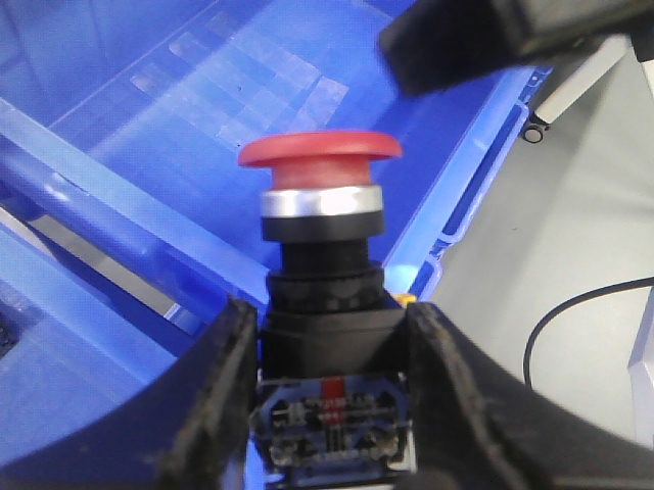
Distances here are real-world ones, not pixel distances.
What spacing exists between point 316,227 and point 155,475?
0.063 meters

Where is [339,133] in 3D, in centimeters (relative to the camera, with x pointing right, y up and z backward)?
(0.3, 1.9, -10.8)

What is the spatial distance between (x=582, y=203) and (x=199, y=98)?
4.766 ft

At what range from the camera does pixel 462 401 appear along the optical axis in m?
0.085

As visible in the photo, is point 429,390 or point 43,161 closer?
point 429,390

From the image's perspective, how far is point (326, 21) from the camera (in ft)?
1.827

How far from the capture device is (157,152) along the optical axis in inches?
17.10

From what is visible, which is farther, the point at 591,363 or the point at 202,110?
the point at 591,363

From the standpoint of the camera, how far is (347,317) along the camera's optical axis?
11.4 centimetres

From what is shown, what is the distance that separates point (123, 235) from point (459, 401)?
0.201m

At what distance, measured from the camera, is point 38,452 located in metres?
0.065

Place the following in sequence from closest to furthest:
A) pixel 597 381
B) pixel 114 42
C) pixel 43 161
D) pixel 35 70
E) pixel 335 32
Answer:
pixel 43 161
pixel 35 70
pixel 114 42
pixel 335 32
pixel 597 381

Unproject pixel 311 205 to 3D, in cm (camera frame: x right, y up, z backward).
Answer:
(-0.4, 0.4, -11.0)

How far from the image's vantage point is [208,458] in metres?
0.080

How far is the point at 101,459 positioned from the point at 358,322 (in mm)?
63

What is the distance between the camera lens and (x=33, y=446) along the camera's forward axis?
0.312m

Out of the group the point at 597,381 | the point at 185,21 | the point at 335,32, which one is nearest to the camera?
the point at 185,21

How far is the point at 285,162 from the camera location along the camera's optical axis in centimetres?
11.2

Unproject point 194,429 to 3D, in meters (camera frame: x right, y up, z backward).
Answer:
(-0.019, -0.030, -0.073)

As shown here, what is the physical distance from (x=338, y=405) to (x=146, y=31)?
444mm

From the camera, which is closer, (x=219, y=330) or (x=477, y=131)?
(x=219, y=330)

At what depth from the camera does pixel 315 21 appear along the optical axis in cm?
55.4

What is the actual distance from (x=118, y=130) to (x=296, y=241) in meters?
0.377
